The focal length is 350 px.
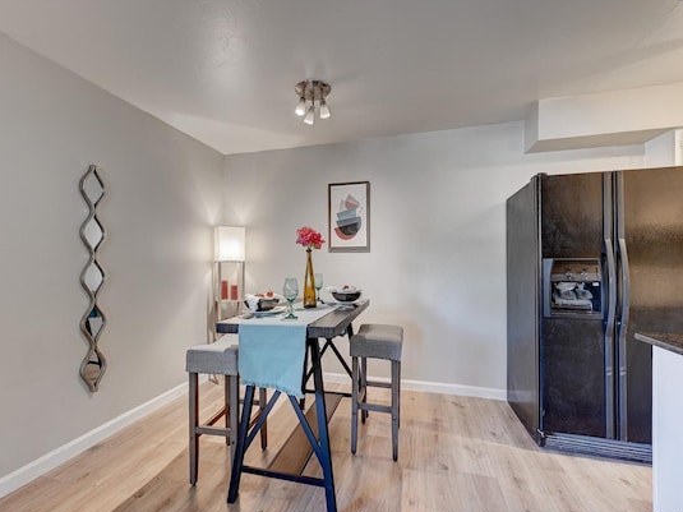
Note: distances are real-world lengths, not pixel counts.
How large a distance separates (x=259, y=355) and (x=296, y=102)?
1.86 metres

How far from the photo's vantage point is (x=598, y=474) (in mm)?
2115

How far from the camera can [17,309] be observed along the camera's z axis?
1758 mm

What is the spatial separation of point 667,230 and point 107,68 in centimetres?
346

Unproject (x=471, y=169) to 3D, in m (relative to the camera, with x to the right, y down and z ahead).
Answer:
(1.13, -0.77, 3.23)

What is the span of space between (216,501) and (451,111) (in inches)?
119

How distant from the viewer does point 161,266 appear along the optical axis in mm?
2870

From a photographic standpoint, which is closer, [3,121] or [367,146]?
[3,121]

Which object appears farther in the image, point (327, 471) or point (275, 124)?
point (275, 124)

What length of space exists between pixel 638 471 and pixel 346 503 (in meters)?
1.72

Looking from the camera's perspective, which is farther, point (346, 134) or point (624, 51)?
point (346, 134)

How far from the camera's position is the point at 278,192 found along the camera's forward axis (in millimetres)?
3649

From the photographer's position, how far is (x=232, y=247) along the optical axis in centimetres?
349

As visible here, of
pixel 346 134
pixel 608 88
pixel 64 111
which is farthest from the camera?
pixel 346 134

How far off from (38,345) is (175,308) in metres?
1.19

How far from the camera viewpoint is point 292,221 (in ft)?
11.8

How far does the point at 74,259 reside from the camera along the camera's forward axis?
209cm

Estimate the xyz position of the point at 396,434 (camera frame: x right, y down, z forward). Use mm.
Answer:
(317, 1062, 2125)

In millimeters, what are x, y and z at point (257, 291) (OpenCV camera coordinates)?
(-903, 378, 3684)

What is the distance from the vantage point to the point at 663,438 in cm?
140

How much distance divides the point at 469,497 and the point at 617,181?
200 centimetres

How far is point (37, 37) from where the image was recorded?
68.7 inches

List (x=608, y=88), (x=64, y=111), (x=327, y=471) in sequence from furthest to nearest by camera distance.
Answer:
(x=608, y=88)
(x=64, y=111)
(x=327, y=471)
